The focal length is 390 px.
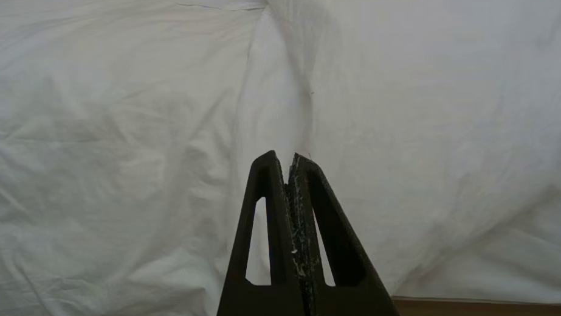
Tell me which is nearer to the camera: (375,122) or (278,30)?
(375,122)

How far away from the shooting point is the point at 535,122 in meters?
0.36

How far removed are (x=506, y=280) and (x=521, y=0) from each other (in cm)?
30.7

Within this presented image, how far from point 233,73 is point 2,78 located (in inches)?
10.32

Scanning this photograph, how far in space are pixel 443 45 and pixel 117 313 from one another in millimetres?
446

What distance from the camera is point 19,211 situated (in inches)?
16.90

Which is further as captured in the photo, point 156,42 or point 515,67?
point 156,42

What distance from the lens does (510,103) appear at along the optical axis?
359mm

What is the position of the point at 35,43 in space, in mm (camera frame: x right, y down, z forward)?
(-298, -139, 468)

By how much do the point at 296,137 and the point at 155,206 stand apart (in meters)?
0.17

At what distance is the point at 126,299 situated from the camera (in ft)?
1.40

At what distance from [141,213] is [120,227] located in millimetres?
31

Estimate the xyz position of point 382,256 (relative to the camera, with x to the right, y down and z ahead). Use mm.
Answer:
(93, 91, 361)

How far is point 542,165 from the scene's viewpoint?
1.184 ft

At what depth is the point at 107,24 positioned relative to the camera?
0.50 m

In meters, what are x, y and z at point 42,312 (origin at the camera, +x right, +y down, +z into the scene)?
(-0.288, 0.185, 0.444)

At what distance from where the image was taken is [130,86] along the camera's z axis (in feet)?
1.38

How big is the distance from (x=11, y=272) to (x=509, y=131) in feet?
1.81

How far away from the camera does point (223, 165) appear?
40.4 centimetres

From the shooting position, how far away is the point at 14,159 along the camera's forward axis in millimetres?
418

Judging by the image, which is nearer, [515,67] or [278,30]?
[515,67]
